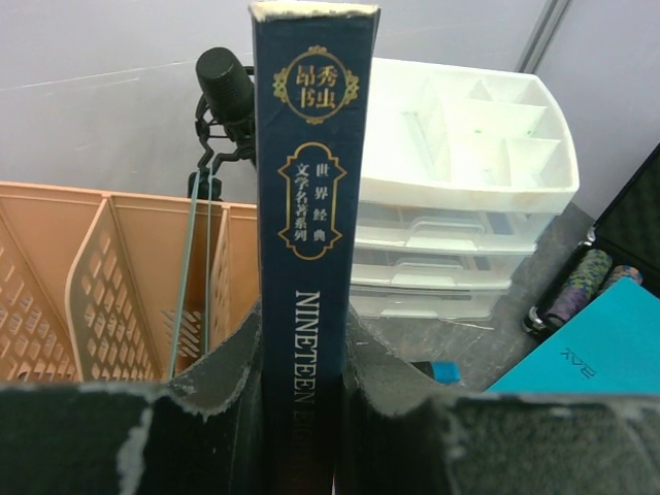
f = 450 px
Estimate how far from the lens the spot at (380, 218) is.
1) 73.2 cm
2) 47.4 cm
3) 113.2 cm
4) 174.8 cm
2
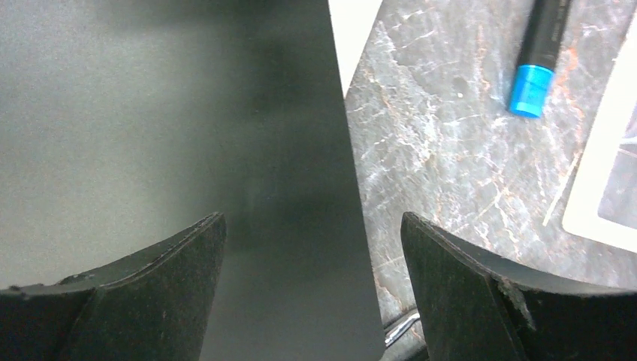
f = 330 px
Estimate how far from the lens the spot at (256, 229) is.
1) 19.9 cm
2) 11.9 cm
1
